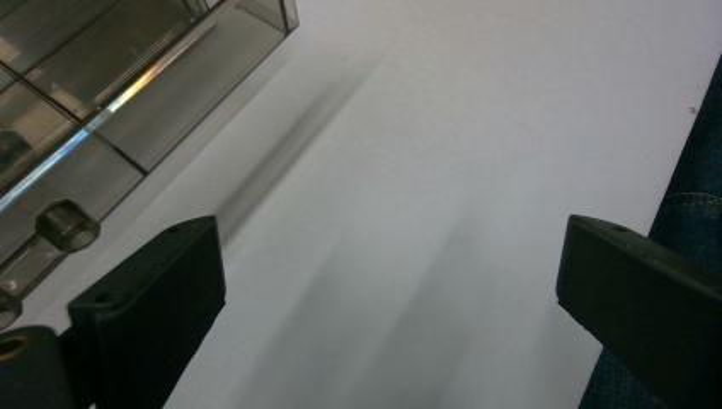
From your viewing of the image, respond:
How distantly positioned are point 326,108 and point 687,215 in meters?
0.151

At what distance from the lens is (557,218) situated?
139 millimetres

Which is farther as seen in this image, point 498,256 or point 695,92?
point 695,92

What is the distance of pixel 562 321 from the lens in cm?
12.3

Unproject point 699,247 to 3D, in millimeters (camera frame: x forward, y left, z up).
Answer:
(135, -125, -16)

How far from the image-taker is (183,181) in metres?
0.154

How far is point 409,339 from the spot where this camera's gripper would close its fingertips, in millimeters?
39

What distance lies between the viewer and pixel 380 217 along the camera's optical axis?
0.468ft

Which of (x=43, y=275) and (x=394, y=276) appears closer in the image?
(x=43, y=275)

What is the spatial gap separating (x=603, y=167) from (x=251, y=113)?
0.493ft

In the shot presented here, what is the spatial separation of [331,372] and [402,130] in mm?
99

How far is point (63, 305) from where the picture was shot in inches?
5.23

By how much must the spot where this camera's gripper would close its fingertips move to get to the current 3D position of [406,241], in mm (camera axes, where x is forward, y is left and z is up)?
(25, -7, -6)

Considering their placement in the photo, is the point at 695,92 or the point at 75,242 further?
the point at 695,92

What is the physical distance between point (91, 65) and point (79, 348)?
0.140 m

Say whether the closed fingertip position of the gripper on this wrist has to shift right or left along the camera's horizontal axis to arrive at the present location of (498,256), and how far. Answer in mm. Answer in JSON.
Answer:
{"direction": "right", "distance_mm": 40}

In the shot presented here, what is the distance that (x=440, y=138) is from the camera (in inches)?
6.16

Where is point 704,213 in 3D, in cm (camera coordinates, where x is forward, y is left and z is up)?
(14.1, -13.2, -0.3)

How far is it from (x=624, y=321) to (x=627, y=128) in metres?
0.117

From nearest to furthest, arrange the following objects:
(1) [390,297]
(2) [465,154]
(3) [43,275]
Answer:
(3) [43,275] → (1) [390,297] → (2) [465,154]

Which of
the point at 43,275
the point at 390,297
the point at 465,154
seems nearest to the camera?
the point at 43,275

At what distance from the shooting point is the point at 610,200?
14.1cm

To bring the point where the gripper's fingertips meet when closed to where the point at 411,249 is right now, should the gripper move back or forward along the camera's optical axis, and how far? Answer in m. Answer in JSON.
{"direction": "forward", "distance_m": 0.023}

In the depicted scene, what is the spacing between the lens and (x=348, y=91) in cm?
17.0

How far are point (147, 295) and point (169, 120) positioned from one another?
7.2 cm

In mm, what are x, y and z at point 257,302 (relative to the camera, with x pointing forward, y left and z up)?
(131, 37, -35)

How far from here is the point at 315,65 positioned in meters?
0.177
